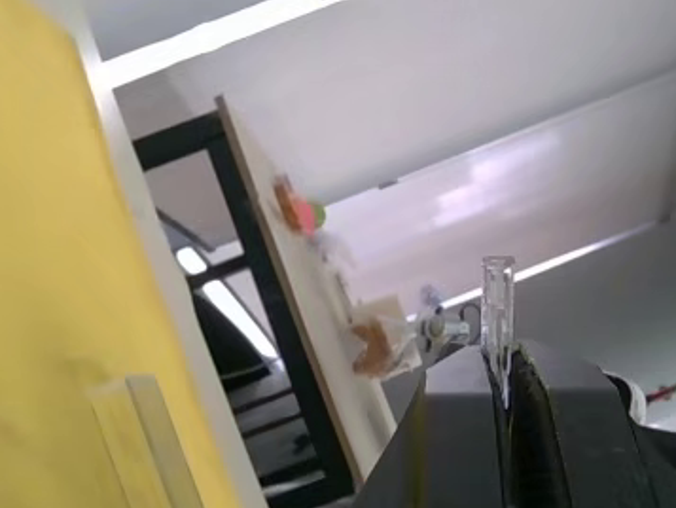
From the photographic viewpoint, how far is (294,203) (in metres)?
1.345

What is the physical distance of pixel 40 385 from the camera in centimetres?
32.8

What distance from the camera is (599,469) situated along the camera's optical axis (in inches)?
2.55

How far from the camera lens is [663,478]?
6.4cm

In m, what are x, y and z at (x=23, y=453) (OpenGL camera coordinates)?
(-0.121, -0.078, -0.296)

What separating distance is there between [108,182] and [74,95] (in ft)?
0.213

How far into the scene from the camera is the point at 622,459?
66 mm

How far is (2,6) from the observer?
1.580 feet

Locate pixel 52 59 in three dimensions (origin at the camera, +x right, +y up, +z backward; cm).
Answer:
(-19.1, 13.0, -53.2)

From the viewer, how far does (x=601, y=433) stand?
0.227 ft

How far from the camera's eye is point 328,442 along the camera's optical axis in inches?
41.88

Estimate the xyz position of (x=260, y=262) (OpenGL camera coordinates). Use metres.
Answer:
(-0.113, -0.014, -1.124)

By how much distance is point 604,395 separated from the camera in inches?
2.93
